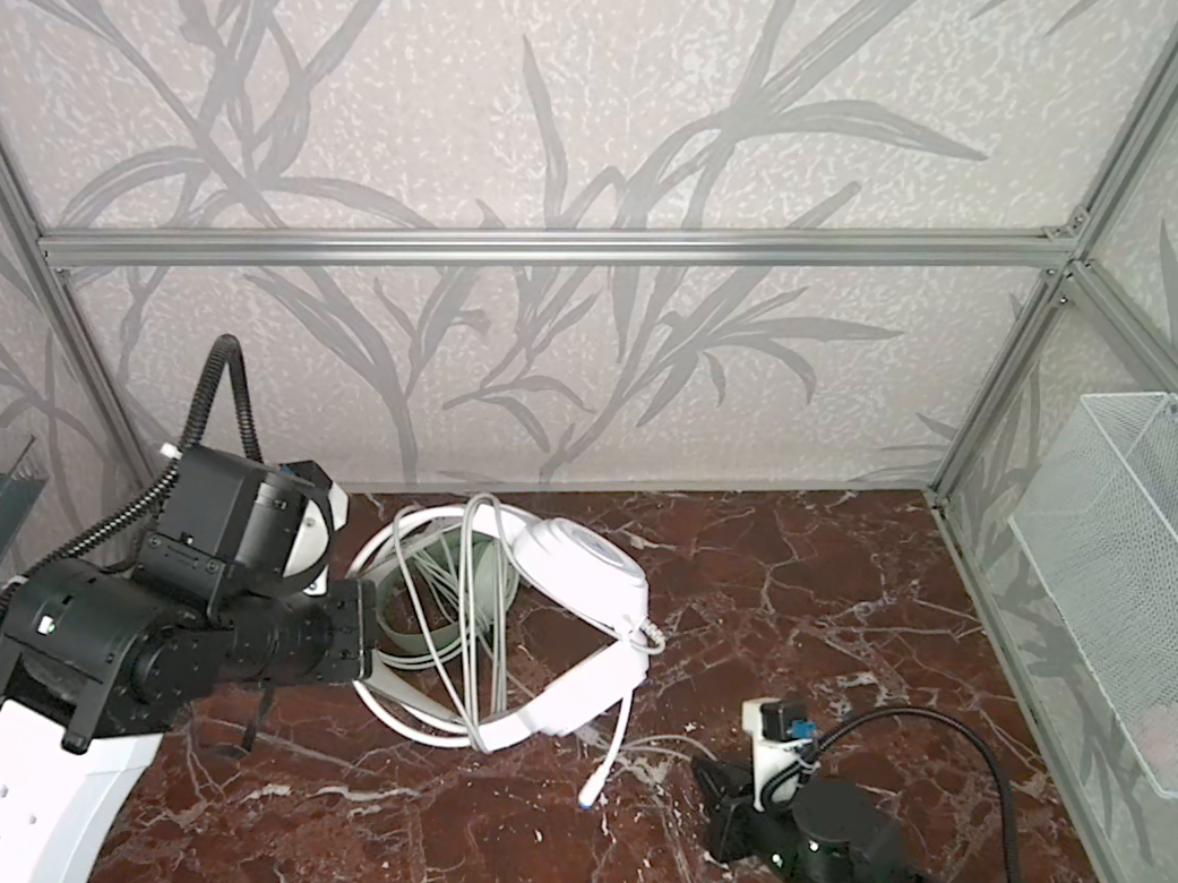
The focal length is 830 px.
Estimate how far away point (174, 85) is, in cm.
84.6
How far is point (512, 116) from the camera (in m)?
0.879
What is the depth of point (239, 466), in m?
0.422
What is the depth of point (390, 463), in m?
1.243
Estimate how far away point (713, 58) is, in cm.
83.8
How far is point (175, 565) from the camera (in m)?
0.424
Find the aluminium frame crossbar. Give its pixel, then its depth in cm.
(995, 247), 96.5 cm
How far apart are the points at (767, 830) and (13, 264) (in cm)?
99.5
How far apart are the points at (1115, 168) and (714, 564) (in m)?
0.618
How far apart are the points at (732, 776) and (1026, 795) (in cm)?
44.1
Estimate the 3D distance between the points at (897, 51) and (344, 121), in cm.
56.5
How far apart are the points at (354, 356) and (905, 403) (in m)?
0.769
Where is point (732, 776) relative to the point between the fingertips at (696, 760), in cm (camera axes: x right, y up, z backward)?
1.6, 0.3, 7.2
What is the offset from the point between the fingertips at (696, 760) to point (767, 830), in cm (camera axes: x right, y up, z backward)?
3.5, -3.2, 11.2
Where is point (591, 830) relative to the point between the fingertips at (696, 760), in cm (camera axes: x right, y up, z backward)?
-9.4, -10.0, -9.7
